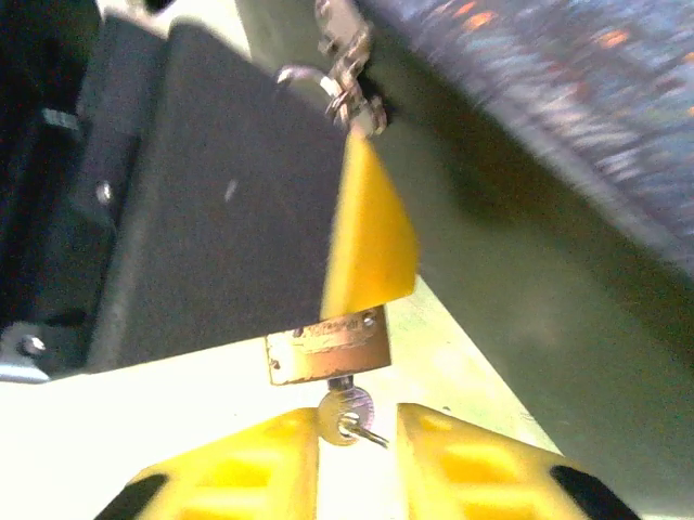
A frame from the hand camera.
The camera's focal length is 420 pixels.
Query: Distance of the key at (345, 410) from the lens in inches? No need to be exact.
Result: 4 in
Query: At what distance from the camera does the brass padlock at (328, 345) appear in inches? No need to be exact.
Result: 4 in
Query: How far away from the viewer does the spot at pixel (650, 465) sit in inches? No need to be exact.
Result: 4 in
